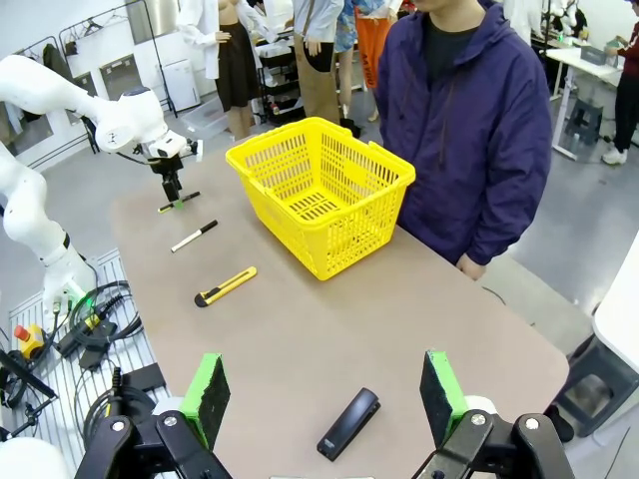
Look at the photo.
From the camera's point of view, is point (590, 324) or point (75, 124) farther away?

point (75, 124)

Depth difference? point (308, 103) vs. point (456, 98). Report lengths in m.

1.66m

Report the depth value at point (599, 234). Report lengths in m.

1.98m

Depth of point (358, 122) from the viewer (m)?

3.23m

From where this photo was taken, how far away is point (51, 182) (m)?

3.19m

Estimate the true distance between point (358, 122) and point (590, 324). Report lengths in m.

2.56m

